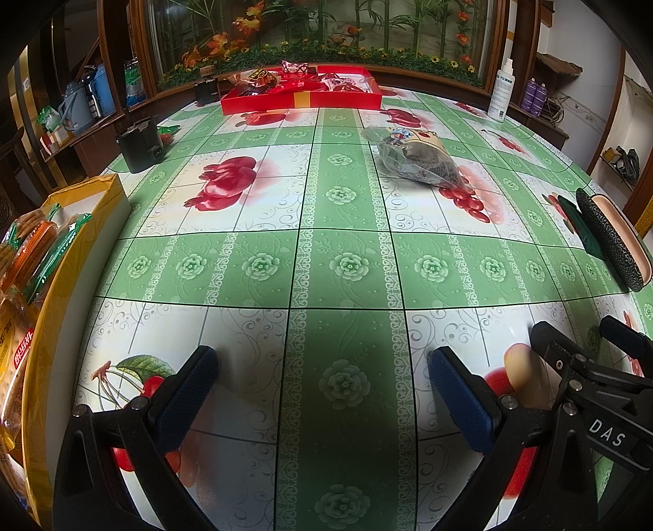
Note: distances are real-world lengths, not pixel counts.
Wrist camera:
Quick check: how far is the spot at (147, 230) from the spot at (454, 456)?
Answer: ~25.7 centimeters
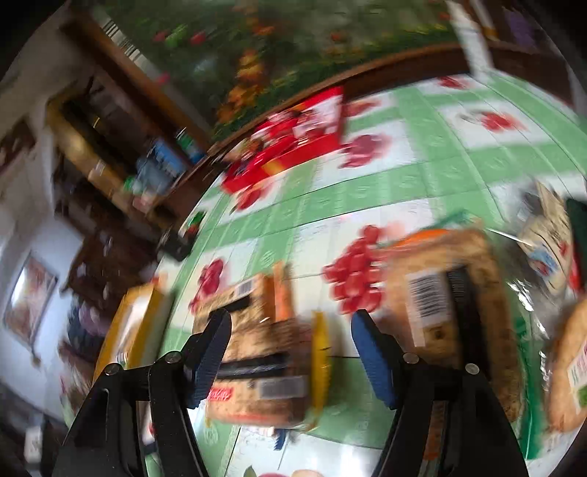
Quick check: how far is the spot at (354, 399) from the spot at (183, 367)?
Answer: ~10.7 centimeters
